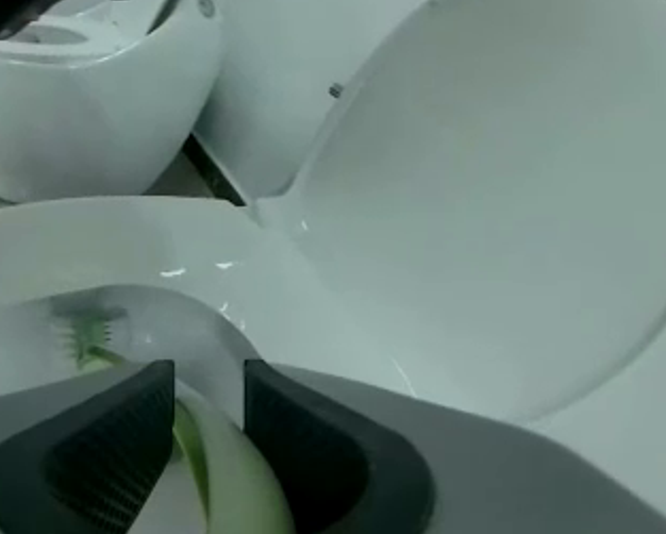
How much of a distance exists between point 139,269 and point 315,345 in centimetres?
16.9

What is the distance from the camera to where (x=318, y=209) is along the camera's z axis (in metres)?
0.367

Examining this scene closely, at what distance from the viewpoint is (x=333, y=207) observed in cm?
36.0

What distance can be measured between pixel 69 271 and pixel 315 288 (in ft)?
0.728

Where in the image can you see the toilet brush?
[226, 524]

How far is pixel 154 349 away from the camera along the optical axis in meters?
0.316

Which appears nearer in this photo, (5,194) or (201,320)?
(201,320)

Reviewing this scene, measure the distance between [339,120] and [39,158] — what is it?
62.0 cm

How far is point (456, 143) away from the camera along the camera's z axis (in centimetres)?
29.7

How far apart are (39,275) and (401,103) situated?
364mm

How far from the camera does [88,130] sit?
1.562 ft

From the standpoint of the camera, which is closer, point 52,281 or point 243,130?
point 52,281

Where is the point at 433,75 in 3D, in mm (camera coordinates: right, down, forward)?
(109, -178, 294)

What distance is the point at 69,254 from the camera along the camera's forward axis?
19.2 cm

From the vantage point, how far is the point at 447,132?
299 mm

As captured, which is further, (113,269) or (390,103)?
(390,103)

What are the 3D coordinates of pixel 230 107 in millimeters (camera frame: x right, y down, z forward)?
(-294, -497, 887)

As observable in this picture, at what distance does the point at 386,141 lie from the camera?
1.071 feet
